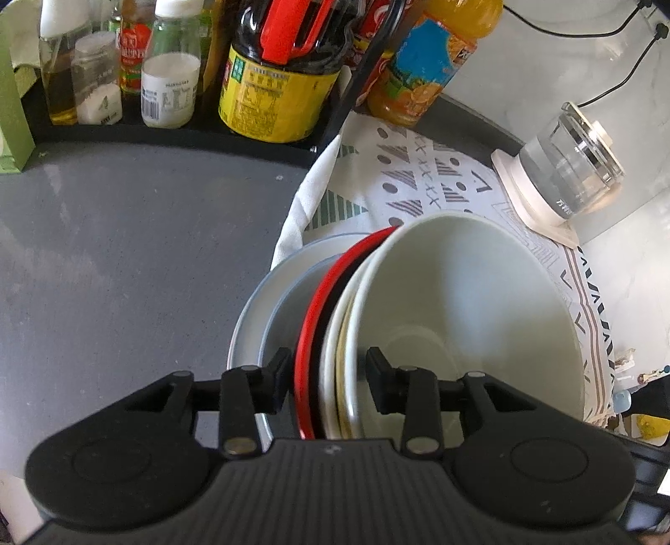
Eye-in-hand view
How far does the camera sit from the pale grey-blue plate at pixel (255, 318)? 17.0 centimetres.
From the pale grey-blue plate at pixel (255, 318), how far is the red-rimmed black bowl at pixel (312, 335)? 7.2 centimetres.
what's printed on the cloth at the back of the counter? It has striped triangles, dots and small crosses on a pale background.
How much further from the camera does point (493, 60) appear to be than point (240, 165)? 8.0 centimetres.
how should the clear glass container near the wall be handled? Grip it gently and keep it upright, since glass can crack or slip.
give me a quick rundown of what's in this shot A black two-fingered gripper is at a stack of bowls and plates on a grey counter, with bottles and jars on a dark rack behind and a patterned cloth and glass container to the right.
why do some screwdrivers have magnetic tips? The magnet holds steel screws on the tip so they don't drop while you're lining them up.
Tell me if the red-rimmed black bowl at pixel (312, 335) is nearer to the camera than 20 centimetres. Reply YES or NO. YES.
